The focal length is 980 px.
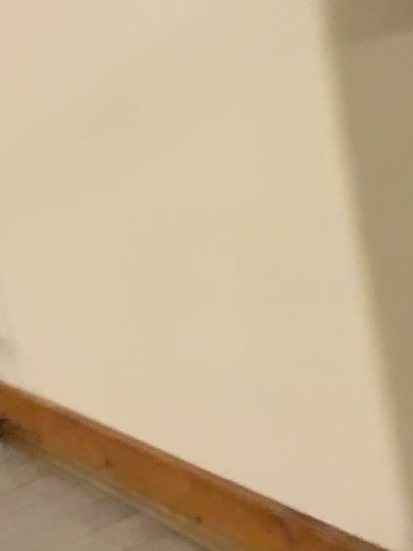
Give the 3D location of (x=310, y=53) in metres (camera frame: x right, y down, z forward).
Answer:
(0.23, -0.49, 2.13)

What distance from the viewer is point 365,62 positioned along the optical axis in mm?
2127

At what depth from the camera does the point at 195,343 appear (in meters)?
2.90

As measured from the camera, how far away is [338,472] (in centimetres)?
246

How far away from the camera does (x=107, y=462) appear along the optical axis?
3.56 meters

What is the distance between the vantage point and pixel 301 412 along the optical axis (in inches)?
100.0

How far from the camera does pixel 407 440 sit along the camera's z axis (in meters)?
2.29

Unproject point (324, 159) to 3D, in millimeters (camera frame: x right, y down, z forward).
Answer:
(265, -260, 2185)

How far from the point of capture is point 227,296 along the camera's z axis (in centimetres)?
269

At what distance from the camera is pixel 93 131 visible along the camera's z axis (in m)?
3.08

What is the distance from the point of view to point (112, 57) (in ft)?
9.40
